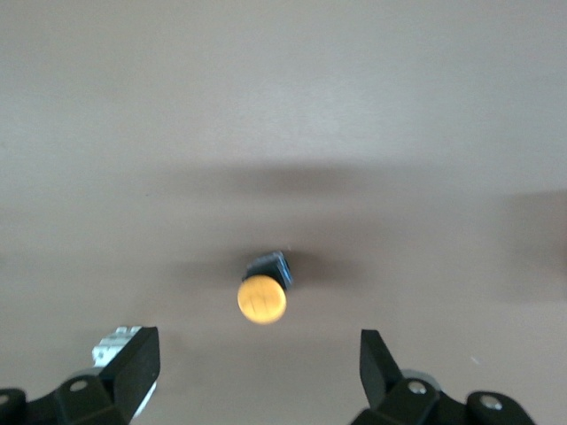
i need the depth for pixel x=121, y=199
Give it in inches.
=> ~13.6in.
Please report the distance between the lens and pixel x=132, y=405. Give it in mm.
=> ~123mm.
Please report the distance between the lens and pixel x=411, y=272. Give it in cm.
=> ~33.8cm.
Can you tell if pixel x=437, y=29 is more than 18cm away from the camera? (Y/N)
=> Y.
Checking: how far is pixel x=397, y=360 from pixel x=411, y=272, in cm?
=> ~9.8cm.
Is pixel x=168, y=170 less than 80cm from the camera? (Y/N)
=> Y.
